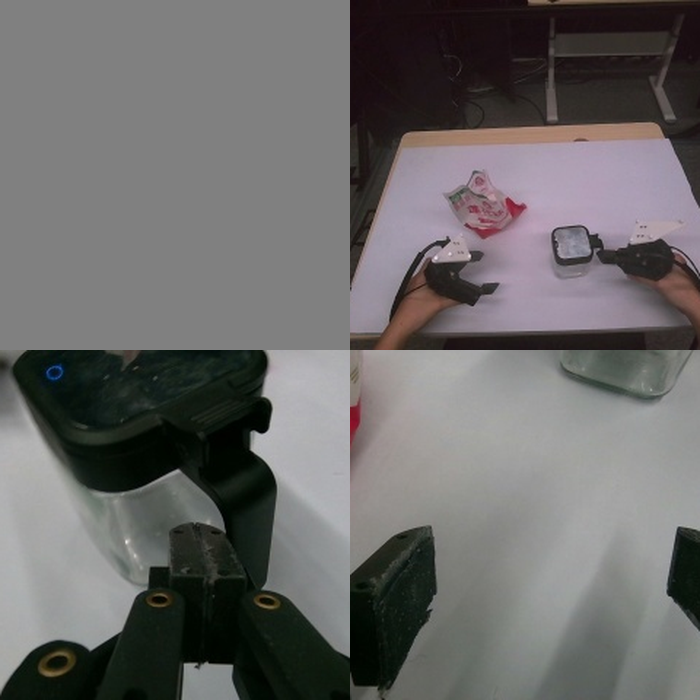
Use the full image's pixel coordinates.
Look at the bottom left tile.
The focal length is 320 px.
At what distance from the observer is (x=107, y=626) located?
0.462ft

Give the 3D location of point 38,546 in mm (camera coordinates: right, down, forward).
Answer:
(-75, 12, 171)

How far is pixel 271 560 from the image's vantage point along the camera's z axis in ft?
0.511

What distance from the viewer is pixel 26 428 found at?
0.785ft

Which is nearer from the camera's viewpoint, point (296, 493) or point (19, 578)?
point (19, 578)

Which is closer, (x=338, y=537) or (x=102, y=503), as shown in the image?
(x=338, y=537)

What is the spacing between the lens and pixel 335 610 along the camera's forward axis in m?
0.139

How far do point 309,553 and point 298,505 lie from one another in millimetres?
31

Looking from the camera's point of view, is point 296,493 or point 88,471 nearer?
point 88,471

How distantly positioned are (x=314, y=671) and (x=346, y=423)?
8.27 inches

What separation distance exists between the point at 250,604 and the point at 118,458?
5.1 cm

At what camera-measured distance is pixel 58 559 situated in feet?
0.539

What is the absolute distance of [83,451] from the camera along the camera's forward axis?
0.088 m

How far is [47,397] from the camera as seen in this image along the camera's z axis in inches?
3.84

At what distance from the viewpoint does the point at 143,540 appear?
0.548 feet

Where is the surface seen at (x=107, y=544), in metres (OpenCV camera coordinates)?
(-0.036, 0.010, 0.168)

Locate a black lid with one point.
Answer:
(139,394)

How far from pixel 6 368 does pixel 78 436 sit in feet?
0.945
